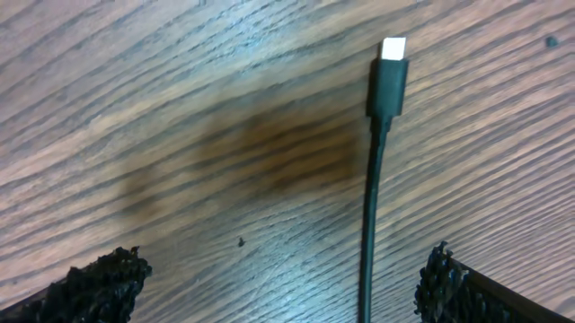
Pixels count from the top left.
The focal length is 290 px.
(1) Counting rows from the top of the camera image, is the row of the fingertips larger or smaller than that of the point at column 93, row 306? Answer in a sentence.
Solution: The row number is smaller for the fingertips.
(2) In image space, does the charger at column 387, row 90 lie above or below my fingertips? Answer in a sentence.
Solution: The charger at column 387, row 90 appears above the fingertips in the picture.
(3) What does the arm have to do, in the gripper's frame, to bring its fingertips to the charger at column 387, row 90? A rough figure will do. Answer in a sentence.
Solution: The arm brings its fingertips to the charger at column 387, row 90 by translating the gripper 4 centimeters to the right, 5 centimeters up and 3 centimeters forward.
